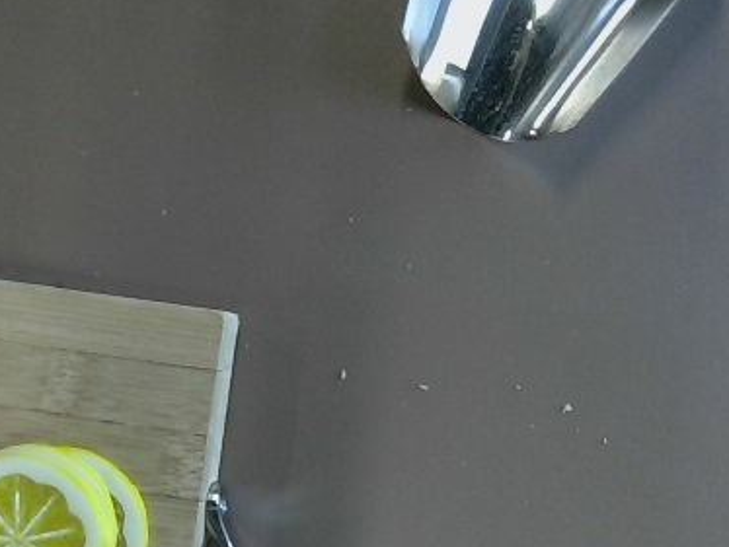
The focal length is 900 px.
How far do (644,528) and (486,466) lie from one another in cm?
6.1

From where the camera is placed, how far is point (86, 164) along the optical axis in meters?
0.34

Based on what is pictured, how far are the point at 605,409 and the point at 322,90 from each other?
0.15m

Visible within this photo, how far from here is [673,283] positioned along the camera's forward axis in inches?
12.46

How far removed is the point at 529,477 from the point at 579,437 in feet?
0.08

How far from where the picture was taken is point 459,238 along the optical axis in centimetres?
32.6

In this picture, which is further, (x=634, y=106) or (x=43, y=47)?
(x=43, y=47)

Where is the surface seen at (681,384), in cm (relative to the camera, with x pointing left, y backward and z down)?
(-11.4, -31.4, 4.0)

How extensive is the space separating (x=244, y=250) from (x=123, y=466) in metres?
0.09

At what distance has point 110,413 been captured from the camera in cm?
31.9

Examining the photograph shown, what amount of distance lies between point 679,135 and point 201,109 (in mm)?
174

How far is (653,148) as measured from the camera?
0.32 m

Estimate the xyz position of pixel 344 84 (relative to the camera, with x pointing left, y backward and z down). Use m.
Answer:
(0.007, -0.335, -0.069)

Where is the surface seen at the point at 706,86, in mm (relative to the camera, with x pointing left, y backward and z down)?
(-124, -320, -68)

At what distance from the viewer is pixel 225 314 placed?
0.32 meters

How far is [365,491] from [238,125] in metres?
0.14

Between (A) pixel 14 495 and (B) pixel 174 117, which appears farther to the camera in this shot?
(B) pixel 174 117

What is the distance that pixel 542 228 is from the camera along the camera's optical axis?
12.72 inches

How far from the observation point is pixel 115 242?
1.115 ft

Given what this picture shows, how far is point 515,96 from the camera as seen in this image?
312 mm

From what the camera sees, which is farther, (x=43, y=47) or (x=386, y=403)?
(x=43, y=47)
